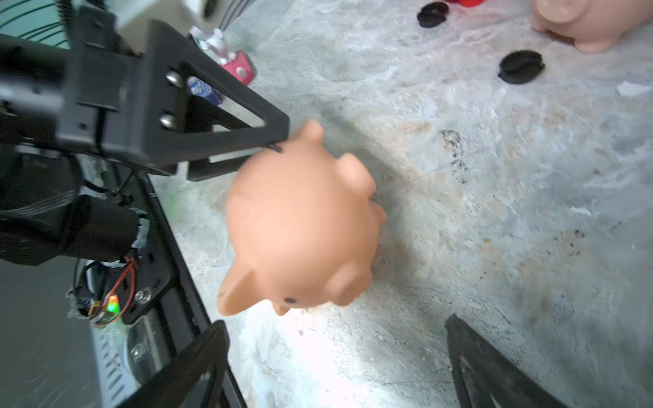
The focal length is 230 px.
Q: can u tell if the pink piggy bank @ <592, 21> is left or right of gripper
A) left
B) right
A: B
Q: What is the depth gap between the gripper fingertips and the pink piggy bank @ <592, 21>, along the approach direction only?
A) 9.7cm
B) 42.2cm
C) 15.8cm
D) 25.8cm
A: C
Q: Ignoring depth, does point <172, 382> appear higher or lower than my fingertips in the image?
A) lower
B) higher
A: A
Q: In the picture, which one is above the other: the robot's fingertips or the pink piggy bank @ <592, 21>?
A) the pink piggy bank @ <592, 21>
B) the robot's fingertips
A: A
